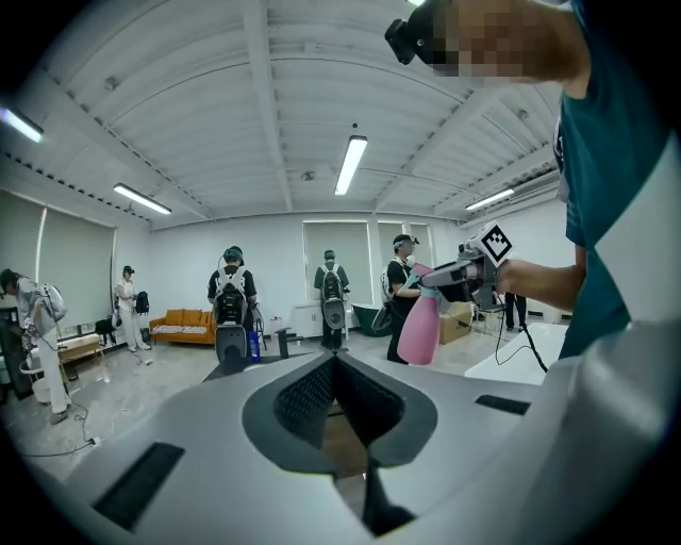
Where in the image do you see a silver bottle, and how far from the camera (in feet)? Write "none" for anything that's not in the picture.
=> none
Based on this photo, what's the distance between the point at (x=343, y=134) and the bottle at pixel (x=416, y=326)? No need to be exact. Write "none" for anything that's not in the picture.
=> 7 feet
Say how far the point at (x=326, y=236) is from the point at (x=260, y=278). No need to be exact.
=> 6 feet
